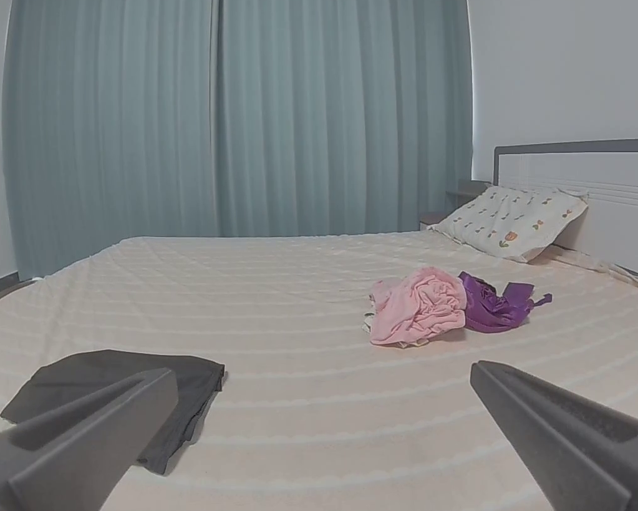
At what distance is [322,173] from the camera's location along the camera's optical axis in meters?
1.87

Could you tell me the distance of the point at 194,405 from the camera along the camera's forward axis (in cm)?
45.1

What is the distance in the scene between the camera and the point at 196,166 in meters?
1.82

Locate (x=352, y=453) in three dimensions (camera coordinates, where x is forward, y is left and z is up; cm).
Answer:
(39.4, -4.4, -25.8)

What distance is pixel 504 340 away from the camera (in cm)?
62.4

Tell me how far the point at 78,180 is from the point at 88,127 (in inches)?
14.00

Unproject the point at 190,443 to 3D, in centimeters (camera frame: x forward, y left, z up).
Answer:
(39.6, 17.1, -25.8)

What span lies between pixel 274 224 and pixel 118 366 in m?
1.49

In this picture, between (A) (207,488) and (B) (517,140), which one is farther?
(B) (517,140)

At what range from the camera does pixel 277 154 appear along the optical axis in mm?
1828

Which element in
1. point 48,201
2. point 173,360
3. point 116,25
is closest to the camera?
point 173,360

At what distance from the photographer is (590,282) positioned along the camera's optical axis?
84.3 centimetres

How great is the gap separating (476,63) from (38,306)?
2.39 m

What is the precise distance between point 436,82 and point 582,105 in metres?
0.99

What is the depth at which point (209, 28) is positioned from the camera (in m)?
1.59

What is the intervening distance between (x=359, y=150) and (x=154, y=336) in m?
1.55

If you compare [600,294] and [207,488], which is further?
[600,294]

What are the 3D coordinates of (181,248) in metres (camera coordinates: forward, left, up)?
(1.425, 0.630, 0.024)

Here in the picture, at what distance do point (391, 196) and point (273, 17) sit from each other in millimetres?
1316

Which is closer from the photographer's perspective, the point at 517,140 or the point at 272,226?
the point at 517,140

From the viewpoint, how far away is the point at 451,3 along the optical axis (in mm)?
1603

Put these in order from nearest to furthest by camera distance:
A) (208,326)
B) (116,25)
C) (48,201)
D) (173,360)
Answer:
(173,360), (208,326), (116,25), (48,201)

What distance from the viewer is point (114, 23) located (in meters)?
1.53
